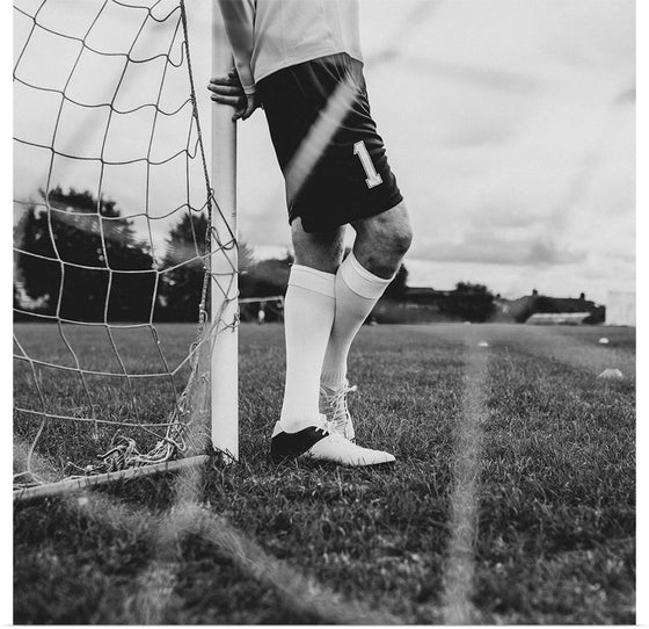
What's the grasp width for the white knee-high sock at (306,342), in m? 0.09
Let me know the length of the white football boot at (322,447). Give it in m. 0.28
What's the actual width across the white football boot at (322,447), in m? 0.10
How far into the scene is the white football boot at (322,447), counting from the camera, in m? 2.30
The white knee-high sock at (306,342) is how far from the camera, in m? 2.36
